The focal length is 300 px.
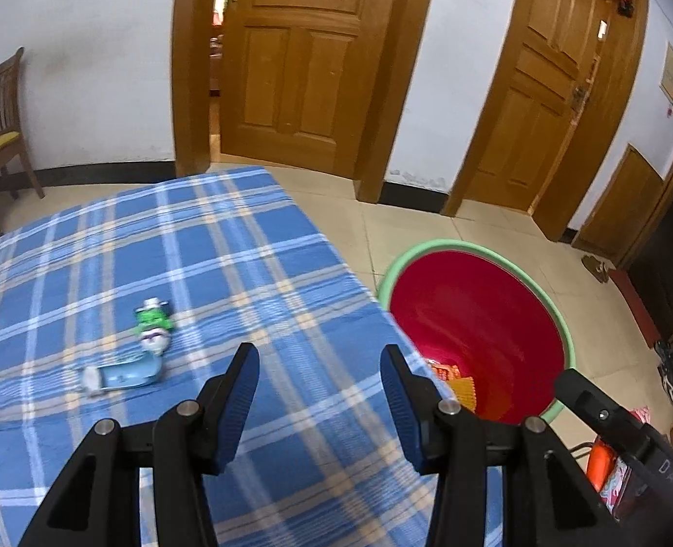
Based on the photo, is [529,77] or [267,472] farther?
[529,77]

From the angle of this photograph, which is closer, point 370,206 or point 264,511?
point 264,511

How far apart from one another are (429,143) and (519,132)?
2.374 ft

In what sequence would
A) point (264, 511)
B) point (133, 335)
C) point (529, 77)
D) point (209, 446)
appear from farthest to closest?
point (529, 77), point (133, 335), point (264, 511), point (209, 446)

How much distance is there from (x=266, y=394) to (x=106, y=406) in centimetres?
11.3

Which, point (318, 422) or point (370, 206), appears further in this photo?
point (370, 206)

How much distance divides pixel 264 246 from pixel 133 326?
14.0 cm

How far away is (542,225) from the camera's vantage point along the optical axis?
5.524ft

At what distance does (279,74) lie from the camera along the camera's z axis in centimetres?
121.5

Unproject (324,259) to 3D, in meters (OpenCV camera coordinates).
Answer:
(-0.011, -0.013, 0.277)

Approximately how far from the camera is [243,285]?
0.238 metres

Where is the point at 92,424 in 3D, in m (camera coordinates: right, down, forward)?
(-0.157, 0.099, 0.127)

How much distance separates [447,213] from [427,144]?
1.347 feet

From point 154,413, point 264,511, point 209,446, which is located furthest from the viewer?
point 154,413

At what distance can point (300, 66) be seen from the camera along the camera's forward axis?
1175mm

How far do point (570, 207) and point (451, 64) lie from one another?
47.17 inches

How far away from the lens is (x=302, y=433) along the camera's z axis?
16.4 cm

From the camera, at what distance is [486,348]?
0.423 meters

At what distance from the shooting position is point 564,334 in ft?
0.897

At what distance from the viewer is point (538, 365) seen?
30.2 cm

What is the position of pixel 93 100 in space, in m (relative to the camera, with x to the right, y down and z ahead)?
(-1.129, -0.822, 0.874)

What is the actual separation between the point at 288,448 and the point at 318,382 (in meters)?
0.050

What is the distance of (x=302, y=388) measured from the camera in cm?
18.6
